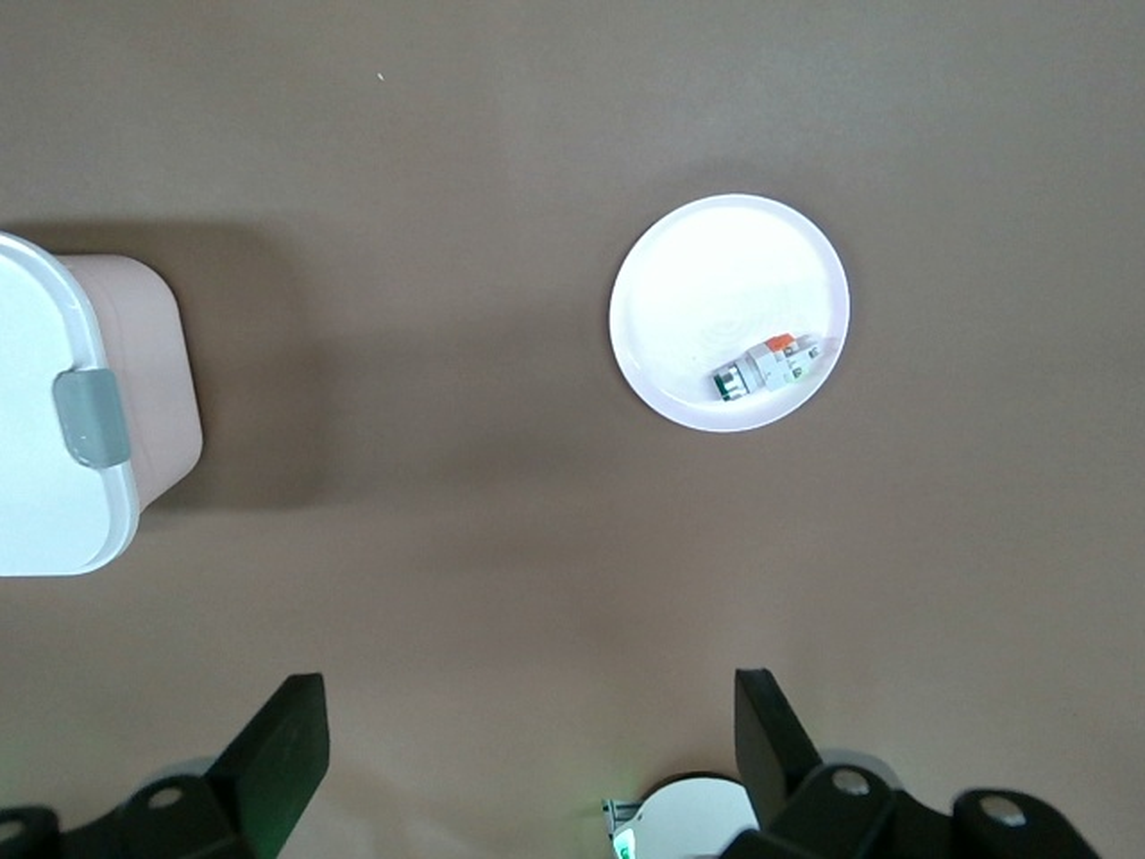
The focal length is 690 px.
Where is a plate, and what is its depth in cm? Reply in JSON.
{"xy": [734, 272], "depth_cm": 54.0}
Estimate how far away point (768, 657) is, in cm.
64.8
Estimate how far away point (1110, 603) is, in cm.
61.0
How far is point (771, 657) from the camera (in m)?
0.647
